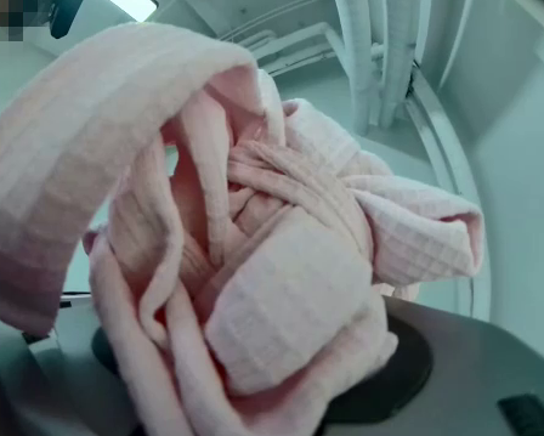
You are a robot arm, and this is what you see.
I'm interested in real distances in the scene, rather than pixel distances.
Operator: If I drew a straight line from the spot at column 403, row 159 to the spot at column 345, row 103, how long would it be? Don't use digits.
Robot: Fifty-five centimetres.
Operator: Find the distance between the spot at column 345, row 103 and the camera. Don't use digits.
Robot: One hundred ten centimetres.
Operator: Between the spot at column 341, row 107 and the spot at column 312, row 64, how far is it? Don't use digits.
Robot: Fifty centimetres.
